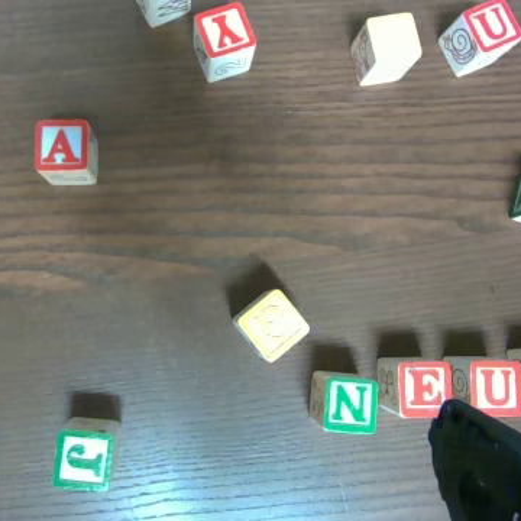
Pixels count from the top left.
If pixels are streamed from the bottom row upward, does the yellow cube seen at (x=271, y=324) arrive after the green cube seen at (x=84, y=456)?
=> yes
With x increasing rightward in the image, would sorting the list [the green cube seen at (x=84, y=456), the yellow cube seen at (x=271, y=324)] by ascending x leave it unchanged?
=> yes
